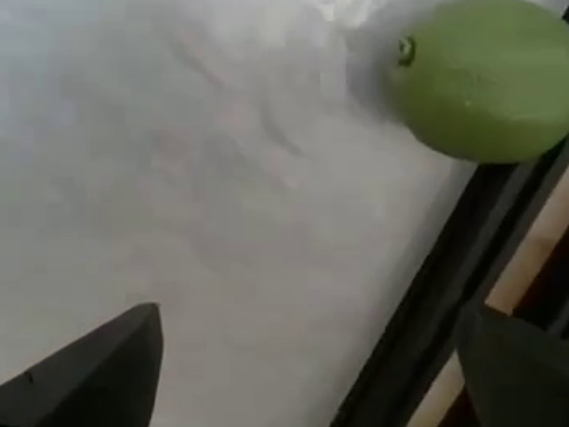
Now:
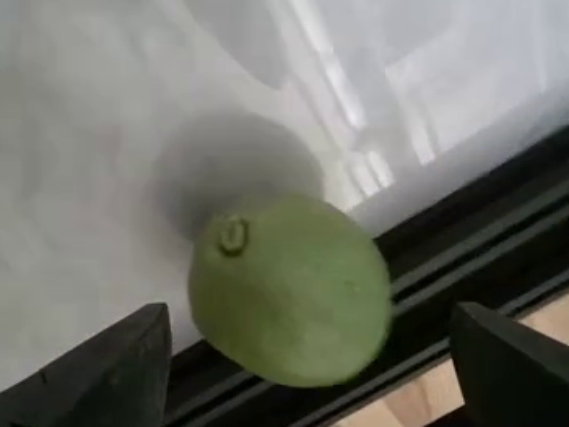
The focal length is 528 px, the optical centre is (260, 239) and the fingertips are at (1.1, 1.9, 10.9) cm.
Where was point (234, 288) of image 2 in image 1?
[422, 81]
